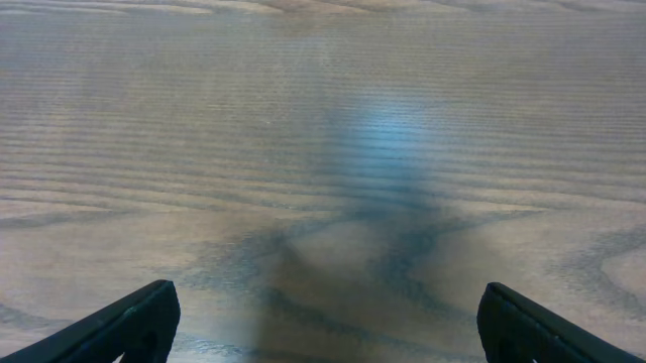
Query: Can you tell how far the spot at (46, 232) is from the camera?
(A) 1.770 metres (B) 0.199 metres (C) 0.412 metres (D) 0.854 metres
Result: (B) 0.199 metres
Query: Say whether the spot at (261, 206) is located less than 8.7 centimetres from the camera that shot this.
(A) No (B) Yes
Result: (A) No
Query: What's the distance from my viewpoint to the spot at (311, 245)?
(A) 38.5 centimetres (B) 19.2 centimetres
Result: (B) 19.2 centimetres
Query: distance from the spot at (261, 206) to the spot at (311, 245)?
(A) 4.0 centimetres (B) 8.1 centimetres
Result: (A) 4.0 centimetres
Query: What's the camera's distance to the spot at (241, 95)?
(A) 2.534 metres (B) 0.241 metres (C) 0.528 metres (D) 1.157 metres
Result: (B) 0.241 metres
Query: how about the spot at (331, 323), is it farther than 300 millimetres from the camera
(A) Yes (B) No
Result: (B) No
